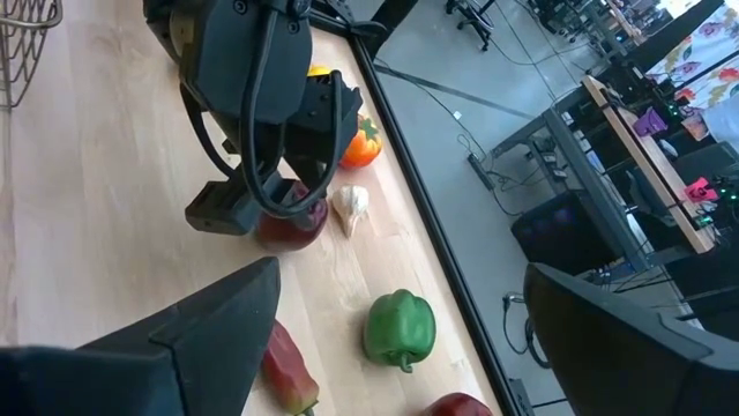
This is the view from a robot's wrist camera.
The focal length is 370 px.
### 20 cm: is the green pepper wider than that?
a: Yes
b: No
b

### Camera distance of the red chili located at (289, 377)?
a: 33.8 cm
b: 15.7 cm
a

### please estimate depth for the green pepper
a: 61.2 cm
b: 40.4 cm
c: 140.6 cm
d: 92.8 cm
b

